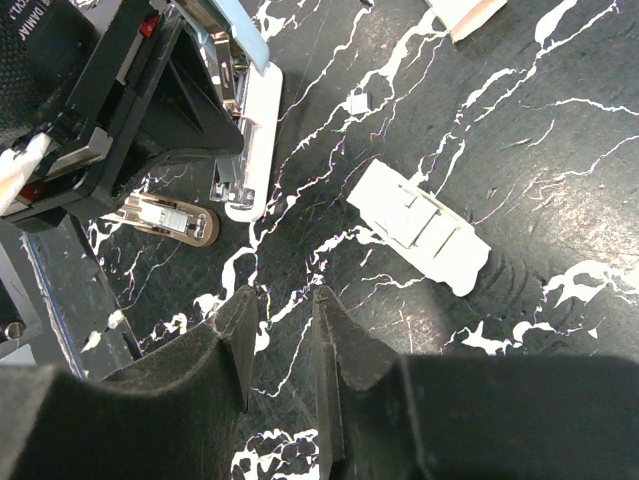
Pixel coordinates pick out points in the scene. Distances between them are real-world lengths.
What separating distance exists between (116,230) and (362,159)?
0.228 m

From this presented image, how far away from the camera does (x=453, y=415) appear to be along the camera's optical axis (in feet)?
0.105

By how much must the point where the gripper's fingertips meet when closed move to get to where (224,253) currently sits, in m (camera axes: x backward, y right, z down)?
(-0.151, -0.053, -0.010)

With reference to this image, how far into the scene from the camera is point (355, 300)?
249 millimetres

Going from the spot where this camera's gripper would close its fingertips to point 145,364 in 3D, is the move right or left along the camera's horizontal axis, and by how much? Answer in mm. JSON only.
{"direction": "left", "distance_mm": 20}

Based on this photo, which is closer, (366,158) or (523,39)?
(523,39)

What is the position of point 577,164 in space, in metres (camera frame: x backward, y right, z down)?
(-0.200, 0.118, -0.034)

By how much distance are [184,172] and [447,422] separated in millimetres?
321

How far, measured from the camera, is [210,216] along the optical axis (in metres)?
0.298

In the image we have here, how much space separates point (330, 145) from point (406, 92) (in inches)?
2.08

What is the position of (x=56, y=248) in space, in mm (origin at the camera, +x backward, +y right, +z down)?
(-407, -254, 8)

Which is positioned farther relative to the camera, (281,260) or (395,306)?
(281,260)

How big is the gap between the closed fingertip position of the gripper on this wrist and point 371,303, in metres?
0.105

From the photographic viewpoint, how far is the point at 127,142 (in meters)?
0.158

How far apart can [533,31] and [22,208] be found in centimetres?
24.2

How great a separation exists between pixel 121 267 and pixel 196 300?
91mm

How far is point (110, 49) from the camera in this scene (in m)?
0.152

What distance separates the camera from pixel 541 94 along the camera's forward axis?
210mm

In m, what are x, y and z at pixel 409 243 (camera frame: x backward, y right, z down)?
(-0.228, 0.047, 0.002)

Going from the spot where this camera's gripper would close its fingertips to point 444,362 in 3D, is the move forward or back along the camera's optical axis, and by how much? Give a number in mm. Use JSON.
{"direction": "back", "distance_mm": 114}

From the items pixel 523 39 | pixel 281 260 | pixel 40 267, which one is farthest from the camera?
pixel 40 267

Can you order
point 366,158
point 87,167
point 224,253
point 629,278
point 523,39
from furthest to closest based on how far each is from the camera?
1. point 224,253
2. point 366,158
3. point 523,39
4. point 629,278
5. point 87,167

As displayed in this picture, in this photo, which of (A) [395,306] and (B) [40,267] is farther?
(B) [40,267]

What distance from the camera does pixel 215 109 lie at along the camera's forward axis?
231mm

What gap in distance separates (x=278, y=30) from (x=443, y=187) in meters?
0.160

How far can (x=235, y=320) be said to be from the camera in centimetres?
10.8

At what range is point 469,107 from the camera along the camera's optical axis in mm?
226
